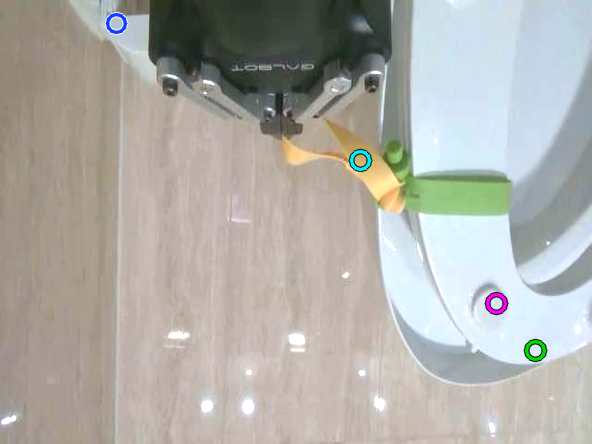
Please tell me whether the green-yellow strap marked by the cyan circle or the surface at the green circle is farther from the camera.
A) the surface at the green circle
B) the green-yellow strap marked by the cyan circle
A
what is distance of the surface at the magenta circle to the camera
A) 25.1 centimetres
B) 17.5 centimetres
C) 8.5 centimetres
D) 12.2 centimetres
A
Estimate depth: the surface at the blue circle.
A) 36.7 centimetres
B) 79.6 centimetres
A
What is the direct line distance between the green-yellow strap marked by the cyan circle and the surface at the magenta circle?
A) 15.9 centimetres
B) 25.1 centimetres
A
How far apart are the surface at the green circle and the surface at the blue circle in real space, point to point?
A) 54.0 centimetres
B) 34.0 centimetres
A
